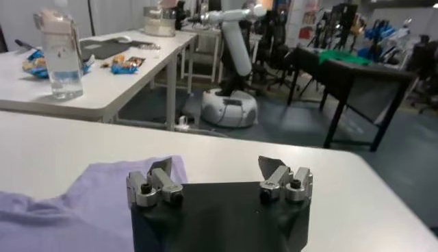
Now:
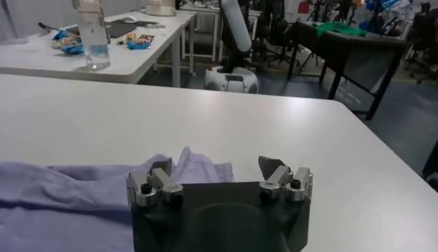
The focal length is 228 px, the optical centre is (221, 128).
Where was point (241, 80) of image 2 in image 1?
[240, 104]
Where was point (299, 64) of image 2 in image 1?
[299, 88]
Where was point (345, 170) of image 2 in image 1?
out of view
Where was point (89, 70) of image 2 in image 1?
[53, 101]
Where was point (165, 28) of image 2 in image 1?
[160, 50]
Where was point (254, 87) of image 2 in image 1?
[253, 112]
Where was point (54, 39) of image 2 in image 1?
[28, 59]
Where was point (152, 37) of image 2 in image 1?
[143, 60]
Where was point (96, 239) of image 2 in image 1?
out of view
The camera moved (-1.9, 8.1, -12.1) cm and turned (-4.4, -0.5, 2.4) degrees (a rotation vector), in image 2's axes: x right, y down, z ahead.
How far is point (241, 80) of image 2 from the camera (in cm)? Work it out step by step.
Match in image 1: (240, 104)
Lens distortion: small
Corrected for the turn = (240, 104) rotated by (4.4, 0.5, -2.4) degrees = (241, 85)
Parallax in y = 85 − 80 = 5 px, too small to triangulate
Depth by eye ≈ 226.3 cm
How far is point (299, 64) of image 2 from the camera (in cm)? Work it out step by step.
Match in image 1: (299, 88)
Lens distortion: small
Corrected for the turn = (299, 88) rotated by (4.4, 0.5, -2.4) degrees = (300, 66)
Parallax in y = 66 − 64 = 2 px, too small to triangulate
Depth by eye ≈ 377.1 cm
